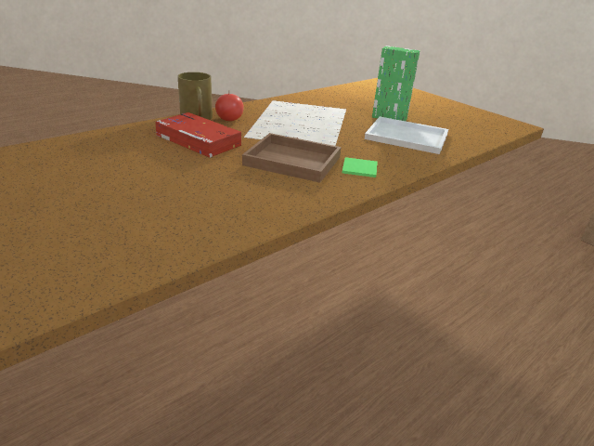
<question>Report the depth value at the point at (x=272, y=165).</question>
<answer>925 millimetres</answer>
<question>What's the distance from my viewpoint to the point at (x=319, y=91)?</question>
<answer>1440 millimetres</answer>
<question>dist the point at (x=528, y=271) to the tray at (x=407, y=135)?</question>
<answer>1271 millimetres</answer>
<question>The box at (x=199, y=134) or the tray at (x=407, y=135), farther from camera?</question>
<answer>the tray</answer>
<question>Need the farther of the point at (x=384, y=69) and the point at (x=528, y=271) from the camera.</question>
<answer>the point at (x=528, y=271)</answer>
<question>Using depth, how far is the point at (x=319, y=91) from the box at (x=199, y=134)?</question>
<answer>570 millimetres</answer>
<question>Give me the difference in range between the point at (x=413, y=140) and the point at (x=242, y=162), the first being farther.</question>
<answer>176 millimetres</answer>
